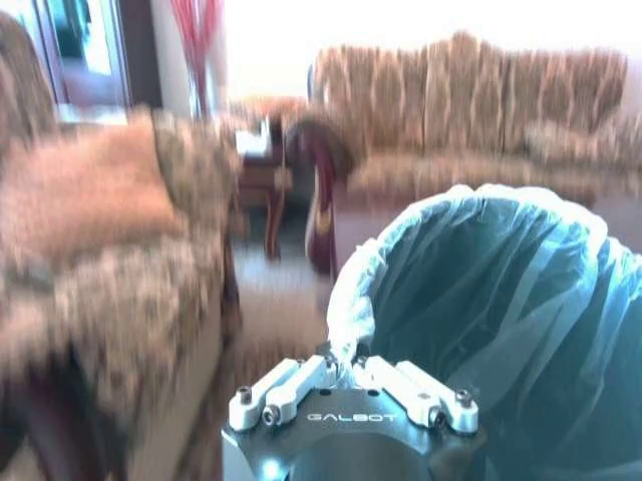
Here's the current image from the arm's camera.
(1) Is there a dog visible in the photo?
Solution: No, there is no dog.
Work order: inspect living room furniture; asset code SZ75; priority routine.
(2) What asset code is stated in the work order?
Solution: The asset code stated in the work order is SZ75.
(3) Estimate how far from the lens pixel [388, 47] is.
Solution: 238 cm
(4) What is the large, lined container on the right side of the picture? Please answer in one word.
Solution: Bin
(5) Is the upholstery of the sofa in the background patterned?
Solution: Yes, the upholstery of the sofa is patterned.
